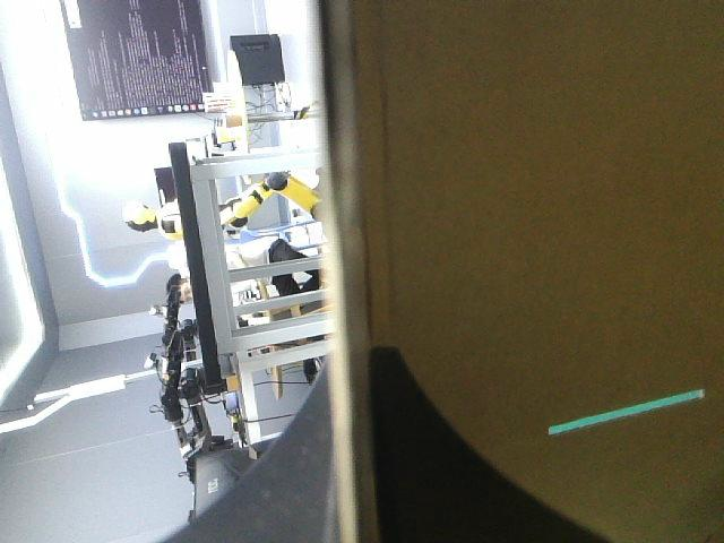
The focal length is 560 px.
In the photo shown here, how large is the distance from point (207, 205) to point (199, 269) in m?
0.186

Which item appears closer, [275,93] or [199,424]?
[199,424]

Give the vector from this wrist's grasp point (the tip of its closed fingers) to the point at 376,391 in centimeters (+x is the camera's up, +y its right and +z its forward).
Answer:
(0.6, 0.2, -2.3)

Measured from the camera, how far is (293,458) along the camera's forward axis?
3.05 inches

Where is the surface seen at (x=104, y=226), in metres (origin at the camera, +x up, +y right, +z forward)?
(0.126, -1.884, 4.199)

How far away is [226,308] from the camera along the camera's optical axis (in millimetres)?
1610

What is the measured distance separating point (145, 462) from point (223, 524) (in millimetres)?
3586

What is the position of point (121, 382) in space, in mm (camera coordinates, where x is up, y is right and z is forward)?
(-518, -876, 2095)

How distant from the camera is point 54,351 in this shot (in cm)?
424.3

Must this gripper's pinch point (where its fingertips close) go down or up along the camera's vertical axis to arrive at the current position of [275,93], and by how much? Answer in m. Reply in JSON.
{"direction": "up", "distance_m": 1.013}

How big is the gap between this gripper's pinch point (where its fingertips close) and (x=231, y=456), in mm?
1816

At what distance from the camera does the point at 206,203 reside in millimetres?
1508

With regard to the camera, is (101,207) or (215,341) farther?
(101,207)

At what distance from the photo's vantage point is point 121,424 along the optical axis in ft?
11.545

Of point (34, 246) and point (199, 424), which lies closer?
point (199, 424)

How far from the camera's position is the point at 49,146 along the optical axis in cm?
395.0

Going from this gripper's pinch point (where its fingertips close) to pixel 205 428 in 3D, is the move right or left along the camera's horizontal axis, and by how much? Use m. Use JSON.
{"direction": "left", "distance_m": 0.492}

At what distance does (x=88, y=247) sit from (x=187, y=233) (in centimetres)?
310.7

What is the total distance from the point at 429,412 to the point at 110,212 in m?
4.491

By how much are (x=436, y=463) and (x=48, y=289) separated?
4.779 meters

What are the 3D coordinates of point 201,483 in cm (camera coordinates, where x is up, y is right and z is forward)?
(-71.0, -46.0, 166.8)

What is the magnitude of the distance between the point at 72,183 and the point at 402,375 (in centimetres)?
448.4

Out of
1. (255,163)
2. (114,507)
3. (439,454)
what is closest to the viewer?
(439,454)

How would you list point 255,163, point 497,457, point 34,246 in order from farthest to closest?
point 34,246 > point 255,163 > point 497,457

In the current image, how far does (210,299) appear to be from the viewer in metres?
1.585

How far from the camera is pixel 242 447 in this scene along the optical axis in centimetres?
185.2

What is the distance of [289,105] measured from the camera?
11.928ft
